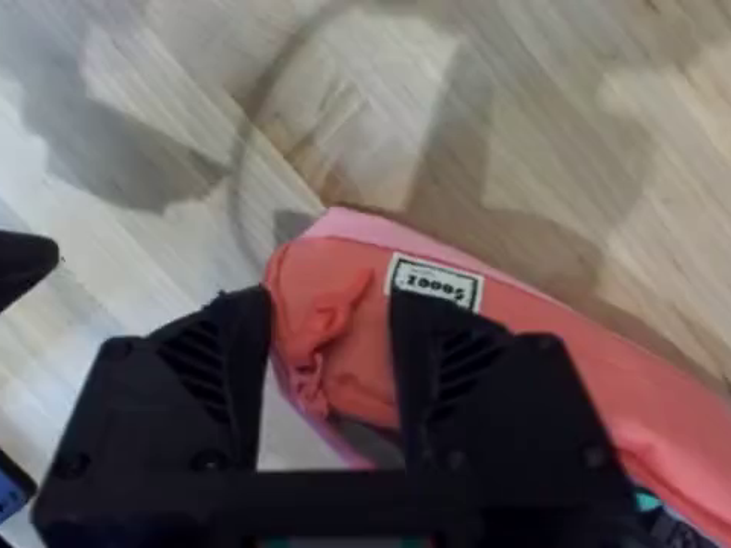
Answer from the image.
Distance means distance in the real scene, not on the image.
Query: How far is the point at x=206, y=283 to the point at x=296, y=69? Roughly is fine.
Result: 12 centimeters.
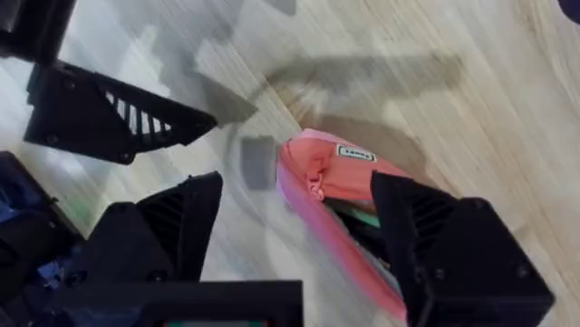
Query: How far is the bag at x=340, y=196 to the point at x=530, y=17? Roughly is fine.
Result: 25 centimeters.
